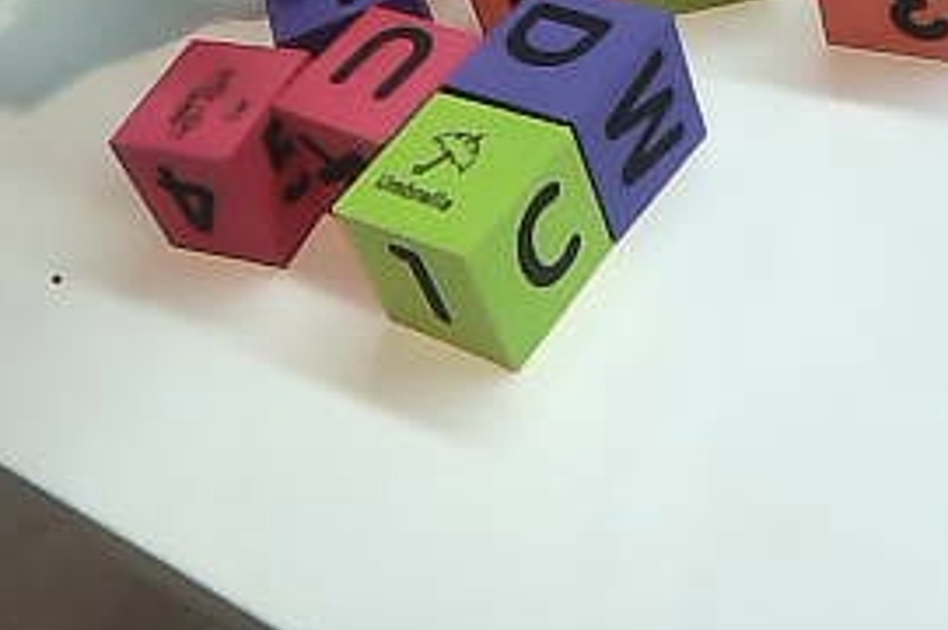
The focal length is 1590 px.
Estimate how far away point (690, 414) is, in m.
0.42
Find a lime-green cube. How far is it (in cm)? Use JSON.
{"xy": [477, 229], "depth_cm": 42.1}
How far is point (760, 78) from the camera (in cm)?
50.0
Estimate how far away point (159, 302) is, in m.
0.52
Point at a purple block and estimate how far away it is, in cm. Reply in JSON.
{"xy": [585, 61], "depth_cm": 45.7}
